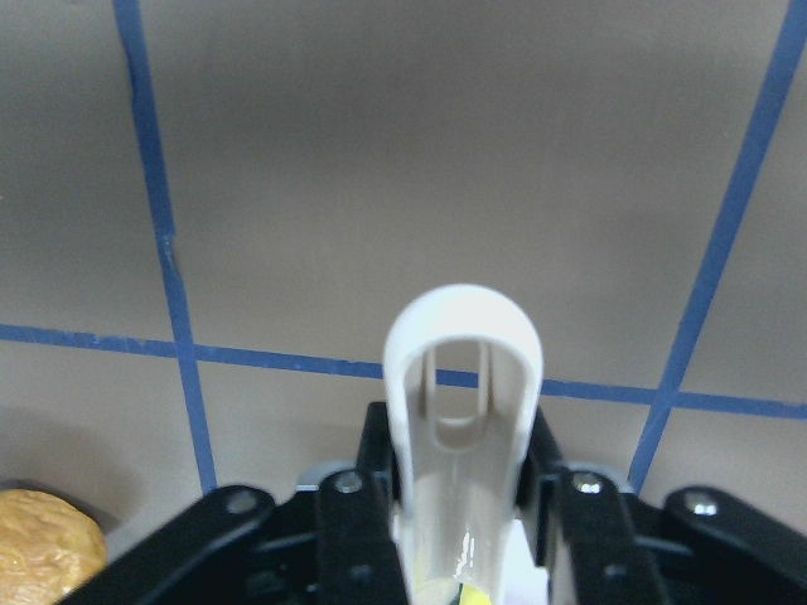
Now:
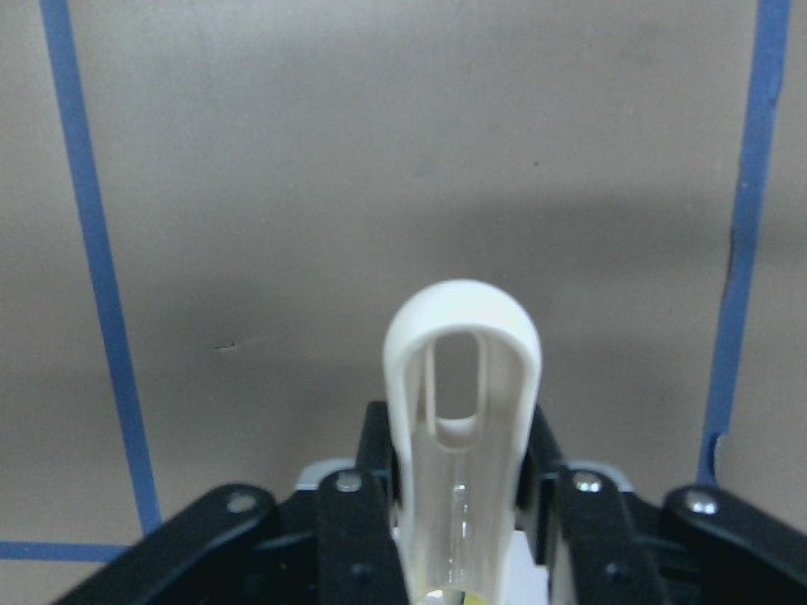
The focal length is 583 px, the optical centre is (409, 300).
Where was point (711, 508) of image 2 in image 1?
on the gripper
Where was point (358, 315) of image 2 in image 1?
out of view
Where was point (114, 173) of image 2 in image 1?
out of view
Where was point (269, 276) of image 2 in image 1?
out of view
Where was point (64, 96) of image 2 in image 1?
out of view
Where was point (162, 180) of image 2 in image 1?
out of view
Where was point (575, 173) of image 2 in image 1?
out of view
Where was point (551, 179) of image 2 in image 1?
out of view
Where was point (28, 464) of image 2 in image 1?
out of view
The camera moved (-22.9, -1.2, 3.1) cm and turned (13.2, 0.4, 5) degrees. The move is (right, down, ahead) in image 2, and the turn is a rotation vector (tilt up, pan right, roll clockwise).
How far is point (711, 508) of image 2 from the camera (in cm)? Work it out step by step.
In image 1: it moves with the camera, so can't triangulate
Depth by eye ≈ 10.0 cm
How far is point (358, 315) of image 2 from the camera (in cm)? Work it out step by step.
In image 1: out of view, so can't triangulate
Depth by eye ≈ 23.3 cm
